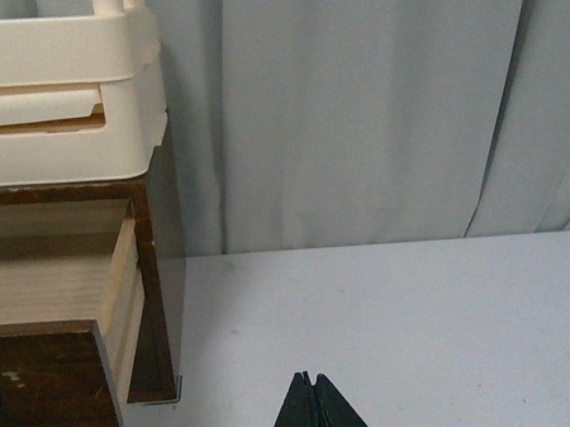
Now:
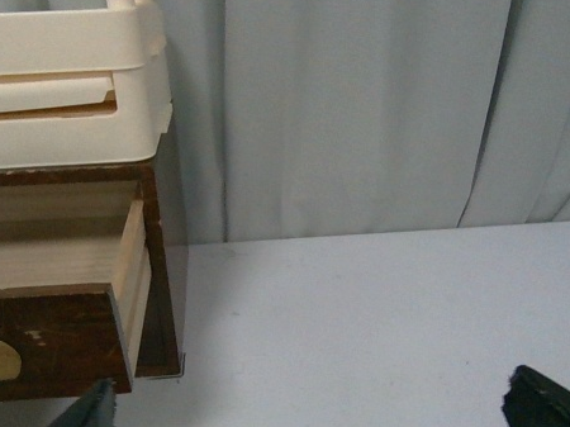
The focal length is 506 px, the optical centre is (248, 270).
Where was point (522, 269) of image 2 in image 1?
[533, 281]
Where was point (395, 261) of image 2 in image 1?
[401, 274]
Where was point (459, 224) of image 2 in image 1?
[466, 234]
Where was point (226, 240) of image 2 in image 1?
[224, 252]
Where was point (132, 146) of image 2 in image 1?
[122, 162]
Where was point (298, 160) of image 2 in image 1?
[299, 169]
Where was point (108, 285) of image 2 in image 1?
[92, 322]
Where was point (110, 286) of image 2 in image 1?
[95, 323]
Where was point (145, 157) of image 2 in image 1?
[136, 174]
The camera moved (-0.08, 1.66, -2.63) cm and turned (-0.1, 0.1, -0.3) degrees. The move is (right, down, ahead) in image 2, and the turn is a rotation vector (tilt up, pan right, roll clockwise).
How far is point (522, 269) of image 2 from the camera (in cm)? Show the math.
Same point in image 1: (533, 281)
Lens distortion: small
Without the rotation = (533, 281) rotated by (0.1, -0.1, 0.3) degrees = (532, 282)
Parallax in y = 282 - 269 = 13 px
Pixels from centre = 282 - 270 = 12 px
Depth = (focal length * move down - pixels from centre * move ahead) / parallax = (506 * 1.66 - 12 * (-2.63)) / 13 = (839.96 - (-31.56)) / 13 = 871.52 / 13 = 67.0 cm
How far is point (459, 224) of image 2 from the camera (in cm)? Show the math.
Same point in image 1: (466, 234)
Lens distortion: small
Without the rotation = (466, 234) rotated by (0.1, -0.1, 0.3) degrees = (465, 234)
Parallax in y = 234 - 224 = 10 px
Pixels from centre = 234 - 270 = -36 px
Depth = (focal length * move down - pixels from centre * move ahead) / parallax = (506 * 1.66 - (-36) * (-2.63)) / 10 = (839.96 - 94.68) / 10 = 745.28 / 10 = 74.5 cm
